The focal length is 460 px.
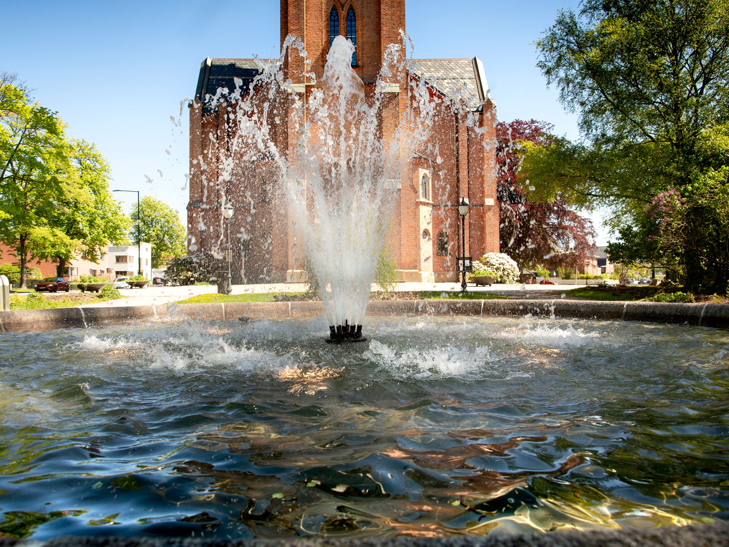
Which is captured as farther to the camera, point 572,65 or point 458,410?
point 572,65

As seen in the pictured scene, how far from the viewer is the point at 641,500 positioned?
2252 mm

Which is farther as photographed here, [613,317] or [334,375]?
[613,317]

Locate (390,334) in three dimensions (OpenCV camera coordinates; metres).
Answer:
(0.45, 1.07, 8.10)

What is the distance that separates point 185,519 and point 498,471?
1660 millimetres

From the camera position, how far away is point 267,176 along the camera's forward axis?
30.7m

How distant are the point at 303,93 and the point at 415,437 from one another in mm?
26057

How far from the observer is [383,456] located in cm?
283

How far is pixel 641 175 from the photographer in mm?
17589

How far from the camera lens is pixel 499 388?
4.55m

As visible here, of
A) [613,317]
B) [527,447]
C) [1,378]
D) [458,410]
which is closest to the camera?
[527,447]

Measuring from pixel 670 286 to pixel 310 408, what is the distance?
48.0 ft

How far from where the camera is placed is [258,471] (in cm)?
261

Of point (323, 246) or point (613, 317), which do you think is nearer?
point (323, 246)

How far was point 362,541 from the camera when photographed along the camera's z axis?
100 centimetres

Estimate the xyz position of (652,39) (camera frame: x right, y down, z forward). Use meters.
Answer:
(10.40, -8.48, 16.87)

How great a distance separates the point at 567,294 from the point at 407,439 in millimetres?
15844

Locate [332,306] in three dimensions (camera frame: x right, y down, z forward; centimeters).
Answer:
(-56, 58, 798)

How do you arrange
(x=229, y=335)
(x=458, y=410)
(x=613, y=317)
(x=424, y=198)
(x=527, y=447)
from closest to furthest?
(x=527, y=447) → (x=458, y=410) → (x=229, y=335) → (x=613, y=317) → (x=424, y=198)

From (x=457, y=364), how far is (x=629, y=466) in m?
2.89

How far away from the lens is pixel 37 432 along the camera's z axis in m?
3.33

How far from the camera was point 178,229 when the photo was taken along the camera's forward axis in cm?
7310

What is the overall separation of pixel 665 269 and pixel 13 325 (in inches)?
712
